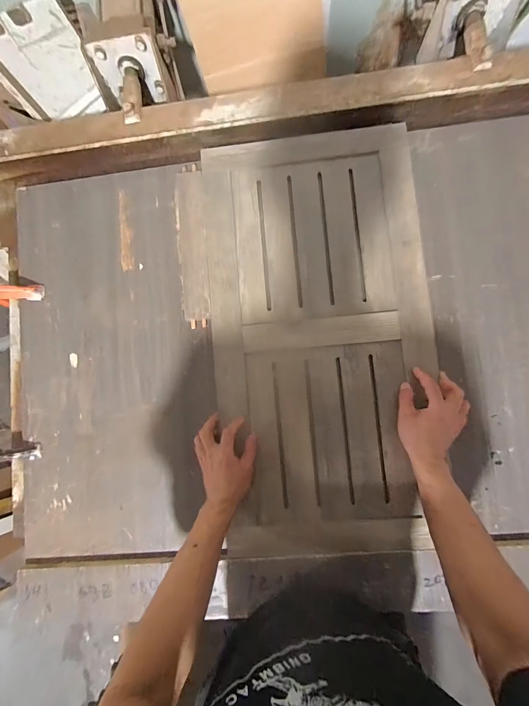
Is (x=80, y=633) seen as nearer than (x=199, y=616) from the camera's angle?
No

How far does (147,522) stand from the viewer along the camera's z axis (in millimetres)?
551

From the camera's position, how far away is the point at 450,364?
1.740ft

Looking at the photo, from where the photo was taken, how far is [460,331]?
0.541 metres

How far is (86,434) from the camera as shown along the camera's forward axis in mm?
573

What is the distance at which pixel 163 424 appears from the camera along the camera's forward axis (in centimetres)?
57.0

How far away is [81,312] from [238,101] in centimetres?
51.9

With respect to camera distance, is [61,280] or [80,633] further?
[80,633]

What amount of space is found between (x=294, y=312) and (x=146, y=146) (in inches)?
17.69

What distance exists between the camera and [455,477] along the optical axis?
52.0 centimetres

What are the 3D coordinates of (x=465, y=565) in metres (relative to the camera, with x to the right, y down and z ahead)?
(0.240, 0.254, 0.357)

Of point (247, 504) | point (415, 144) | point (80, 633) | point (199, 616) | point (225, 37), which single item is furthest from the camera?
point (80, 633)

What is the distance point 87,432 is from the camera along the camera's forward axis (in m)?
0.573

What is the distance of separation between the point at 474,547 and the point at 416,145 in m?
0.686

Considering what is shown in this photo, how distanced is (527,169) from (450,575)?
28.29 inches

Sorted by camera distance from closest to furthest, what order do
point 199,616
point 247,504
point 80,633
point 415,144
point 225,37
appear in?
point 199,616
point 247,504
point 415,144
point 225,37
point 80,633

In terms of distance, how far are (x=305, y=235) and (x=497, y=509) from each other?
1.902 feet

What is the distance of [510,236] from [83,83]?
1.081 meters

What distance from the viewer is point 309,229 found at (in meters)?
0.565

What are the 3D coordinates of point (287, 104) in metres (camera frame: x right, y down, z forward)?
(0.045, -0.491, 0.592)

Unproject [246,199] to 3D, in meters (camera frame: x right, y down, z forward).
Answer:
(-0.034, -0.296, 0.575)

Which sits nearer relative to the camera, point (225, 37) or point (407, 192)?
point (407, 192)

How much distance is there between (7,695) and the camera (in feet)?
3.974
